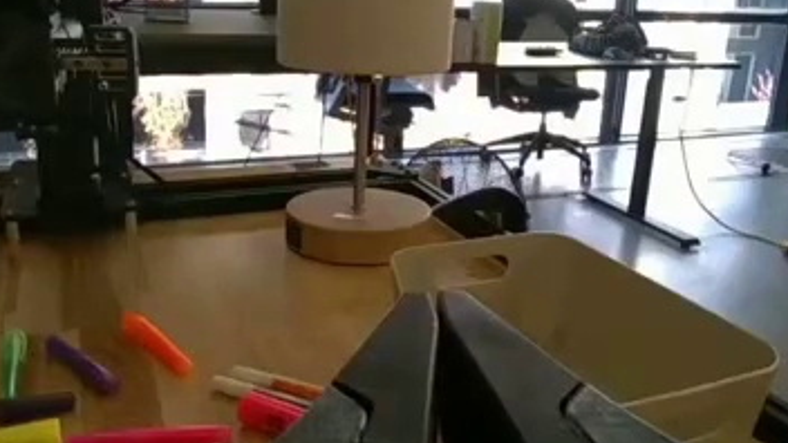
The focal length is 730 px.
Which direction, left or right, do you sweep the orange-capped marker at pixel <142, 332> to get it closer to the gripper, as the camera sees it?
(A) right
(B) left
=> A
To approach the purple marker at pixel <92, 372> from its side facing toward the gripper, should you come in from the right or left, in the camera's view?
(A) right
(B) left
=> A
